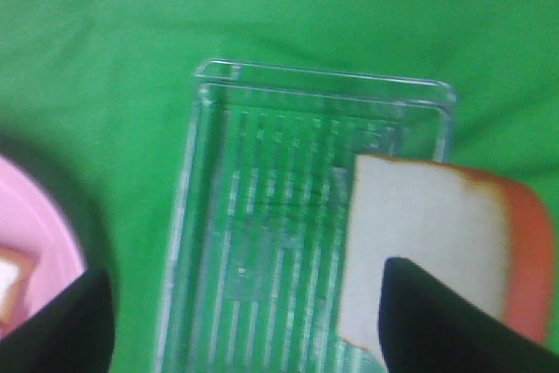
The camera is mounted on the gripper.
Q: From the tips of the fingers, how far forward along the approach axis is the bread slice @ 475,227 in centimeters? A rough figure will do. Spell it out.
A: Seven centimetres.
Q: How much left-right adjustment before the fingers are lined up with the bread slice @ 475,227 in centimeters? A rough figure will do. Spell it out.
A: Nine centimetres right.
